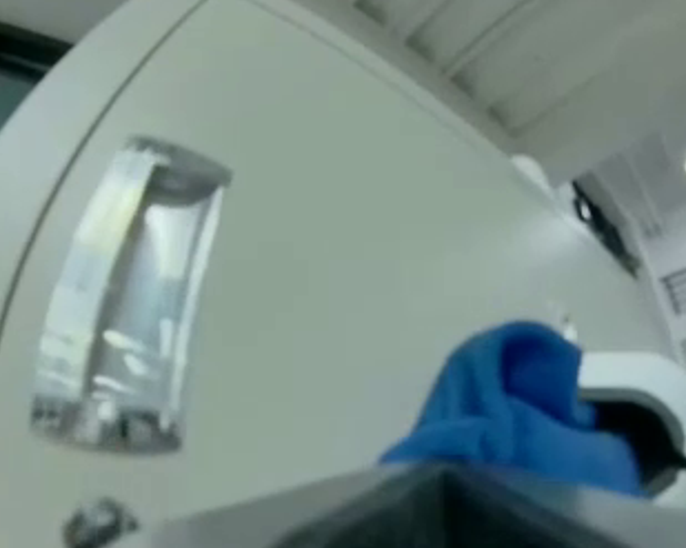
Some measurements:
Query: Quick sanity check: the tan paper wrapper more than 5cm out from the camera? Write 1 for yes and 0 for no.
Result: Not in view.
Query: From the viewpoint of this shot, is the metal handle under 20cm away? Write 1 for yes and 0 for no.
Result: 1
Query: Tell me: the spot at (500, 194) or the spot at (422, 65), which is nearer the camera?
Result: The spot at (500, 194).
